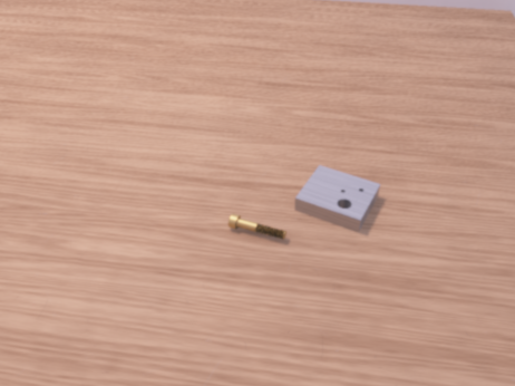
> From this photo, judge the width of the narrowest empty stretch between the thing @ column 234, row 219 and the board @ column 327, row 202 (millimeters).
34
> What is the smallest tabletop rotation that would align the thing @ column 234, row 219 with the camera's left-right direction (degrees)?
22
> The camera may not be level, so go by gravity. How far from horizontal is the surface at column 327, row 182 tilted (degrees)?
0
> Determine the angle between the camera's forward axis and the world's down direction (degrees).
49
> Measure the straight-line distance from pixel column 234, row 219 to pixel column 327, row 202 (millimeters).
82
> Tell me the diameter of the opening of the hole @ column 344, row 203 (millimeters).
13
